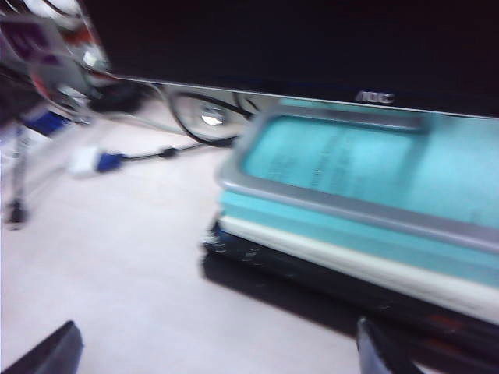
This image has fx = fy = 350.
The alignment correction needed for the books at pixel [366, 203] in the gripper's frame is 101 millimeters to the right and 91 millimeters down.
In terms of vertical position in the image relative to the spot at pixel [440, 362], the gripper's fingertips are further up.
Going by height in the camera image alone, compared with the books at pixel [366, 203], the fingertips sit lower.
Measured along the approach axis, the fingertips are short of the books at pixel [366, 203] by 193 millimeters.
